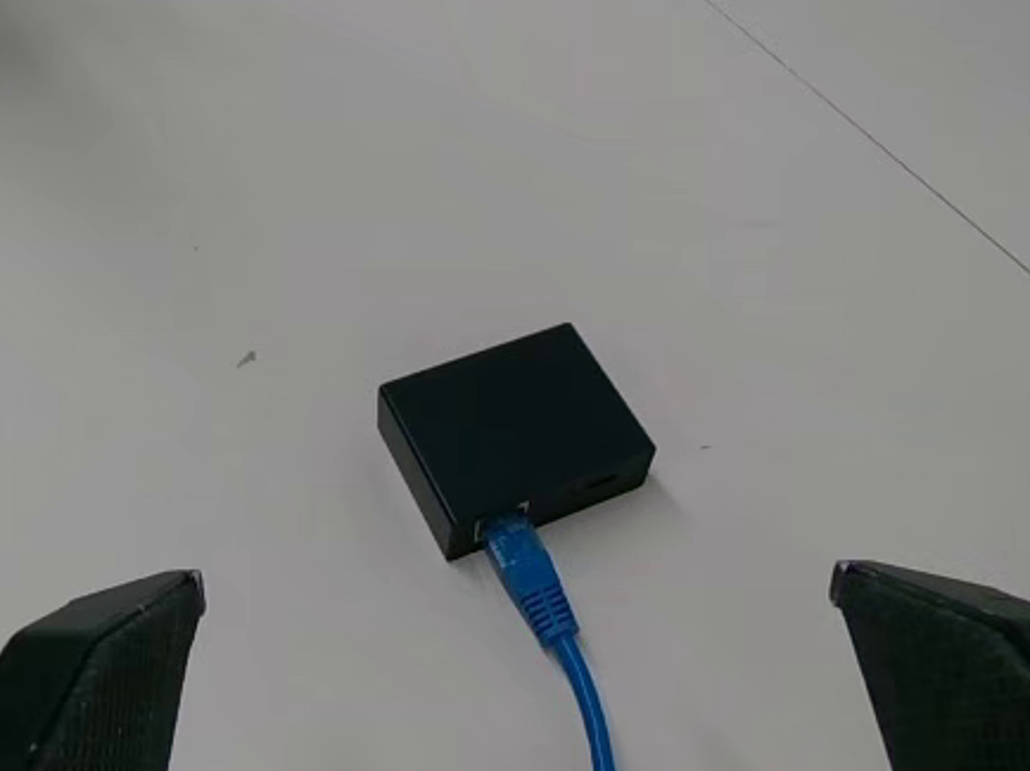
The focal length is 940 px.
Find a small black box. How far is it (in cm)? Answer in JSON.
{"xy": [516, 428], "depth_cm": 22.6}
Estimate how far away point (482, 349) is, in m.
0.257
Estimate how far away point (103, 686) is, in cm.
7.3
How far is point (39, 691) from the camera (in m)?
0.069
